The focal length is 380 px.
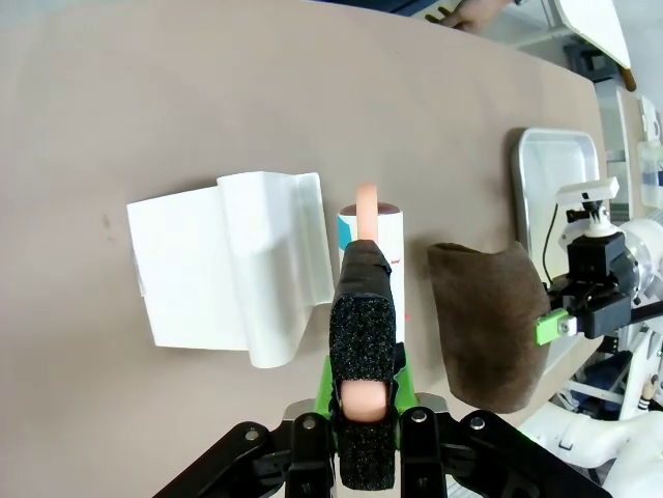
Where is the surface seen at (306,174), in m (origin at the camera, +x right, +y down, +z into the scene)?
(-0.021, -0.062, 0.290)

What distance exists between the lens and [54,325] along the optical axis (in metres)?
0.208

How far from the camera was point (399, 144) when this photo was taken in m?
0.347

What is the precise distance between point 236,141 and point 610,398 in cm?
223.9

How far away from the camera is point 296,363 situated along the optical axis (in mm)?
310

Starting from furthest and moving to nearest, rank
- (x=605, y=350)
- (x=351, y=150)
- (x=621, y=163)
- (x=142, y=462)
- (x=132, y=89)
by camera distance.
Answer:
1. (x=605, y=350)
2. (x=621, y=163)
3. (x=351, y=150)
4. (x=142, y=462)
5. (x=132, y=89)

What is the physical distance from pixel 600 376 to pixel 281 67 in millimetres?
2436

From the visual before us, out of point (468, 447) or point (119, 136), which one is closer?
point (468, 447)

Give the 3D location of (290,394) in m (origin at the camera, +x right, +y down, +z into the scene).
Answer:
(-0.036, 0.121, 0.308)

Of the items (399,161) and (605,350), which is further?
(605,350)

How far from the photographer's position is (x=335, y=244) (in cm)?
31.9

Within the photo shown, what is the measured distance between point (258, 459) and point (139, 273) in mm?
192

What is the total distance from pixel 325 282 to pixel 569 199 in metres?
0.282

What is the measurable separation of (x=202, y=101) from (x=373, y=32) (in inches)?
7.27

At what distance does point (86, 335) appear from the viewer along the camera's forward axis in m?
0.221

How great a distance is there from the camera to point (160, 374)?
25.1 cm

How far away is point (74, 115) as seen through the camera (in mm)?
204

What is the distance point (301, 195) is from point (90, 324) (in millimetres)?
181

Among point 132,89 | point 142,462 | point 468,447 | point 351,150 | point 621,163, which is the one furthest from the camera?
point 621,163

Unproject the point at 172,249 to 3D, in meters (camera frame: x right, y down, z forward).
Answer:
(-0.101, -0.003, 0.224)

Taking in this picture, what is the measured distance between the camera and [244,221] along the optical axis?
0.619ft

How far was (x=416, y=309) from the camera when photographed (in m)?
0.375

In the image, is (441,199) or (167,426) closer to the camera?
(167,426)
